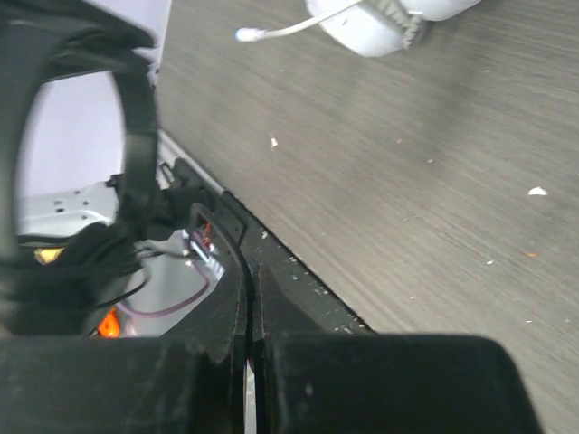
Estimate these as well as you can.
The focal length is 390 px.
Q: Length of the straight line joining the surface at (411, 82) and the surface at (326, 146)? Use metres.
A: 0.108 m.
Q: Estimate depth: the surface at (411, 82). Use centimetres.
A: 34.9 cm.
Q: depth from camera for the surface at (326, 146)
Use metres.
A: 0.423 m.
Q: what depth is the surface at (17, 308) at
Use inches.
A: 5.8 in.
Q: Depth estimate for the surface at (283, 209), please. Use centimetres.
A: 47.9 cm.
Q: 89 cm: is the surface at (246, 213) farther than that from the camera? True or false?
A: False.
